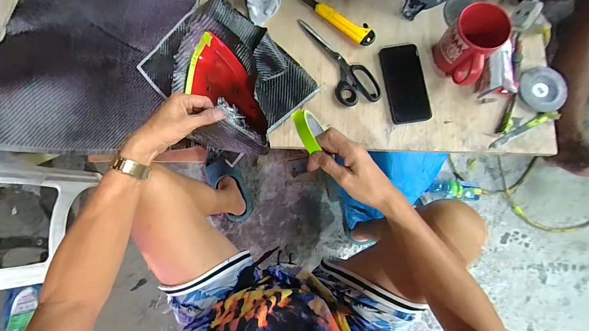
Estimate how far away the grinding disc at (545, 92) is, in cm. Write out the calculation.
Endpoints: (518, 89), (567, 89)
Physical size ~ 9.9 cm
Apparent size = 567 - 518 = 49 px
Focal length ~ 260 px
Distance = focal length * physical size / apparent size = 260 * 9.9 / 49 = 52.5 cm
